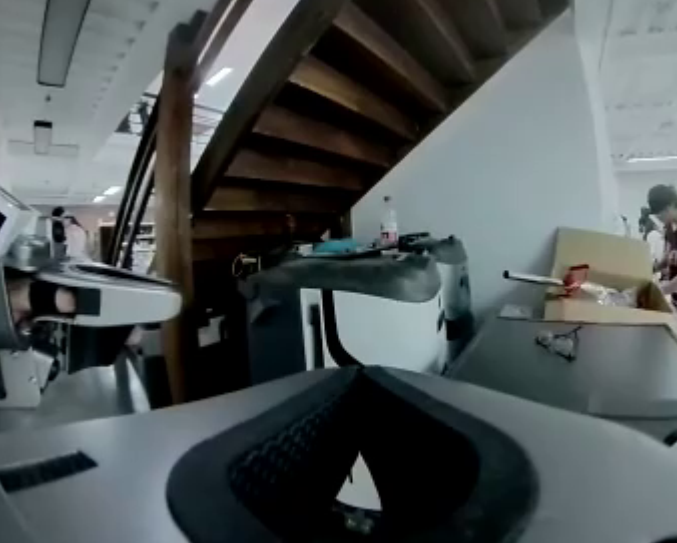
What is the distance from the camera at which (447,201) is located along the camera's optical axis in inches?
75.49

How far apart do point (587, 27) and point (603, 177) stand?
97.7 cm

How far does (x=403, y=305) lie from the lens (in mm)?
869

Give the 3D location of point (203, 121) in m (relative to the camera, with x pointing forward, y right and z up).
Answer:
(1.642, -0.854, 0.893)

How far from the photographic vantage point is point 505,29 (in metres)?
1.307

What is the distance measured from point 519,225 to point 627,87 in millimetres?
2649

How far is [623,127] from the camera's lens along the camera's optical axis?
3.061 meters

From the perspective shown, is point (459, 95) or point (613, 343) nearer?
point (613, 343)

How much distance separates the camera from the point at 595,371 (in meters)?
0.558

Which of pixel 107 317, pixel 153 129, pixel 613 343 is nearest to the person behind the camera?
pixel 107 317

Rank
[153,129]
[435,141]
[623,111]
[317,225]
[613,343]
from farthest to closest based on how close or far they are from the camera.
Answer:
1. [623,111]
2. [317,225]
3. [435,141]
4. [153,129]
5. [613,343]

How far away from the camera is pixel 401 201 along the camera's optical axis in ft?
6.879

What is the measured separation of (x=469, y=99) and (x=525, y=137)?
17.80 inches

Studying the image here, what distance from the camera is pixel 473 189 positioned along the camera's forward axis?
1804 mm

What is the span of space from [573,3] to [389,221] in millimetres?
1666

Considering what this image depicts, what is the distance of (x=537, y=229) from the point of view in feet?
5.386

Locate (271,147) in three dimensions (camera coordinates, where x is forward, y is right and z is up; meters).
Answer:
(1.519, -0.372, 0.657)

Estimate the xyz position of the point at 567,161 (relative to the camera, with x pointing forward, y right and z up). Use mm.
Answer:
(1448, 1393, 625)

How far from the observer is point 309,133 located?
1423 millimetres

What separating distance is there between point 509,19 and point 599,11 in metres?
0.556

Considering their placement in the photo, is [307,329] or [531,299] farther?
[531,299]

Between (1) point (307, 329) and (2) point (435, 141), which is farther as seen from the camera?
(2) point (435, 141)

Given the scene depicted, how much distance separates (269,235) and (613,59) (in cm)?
301.9
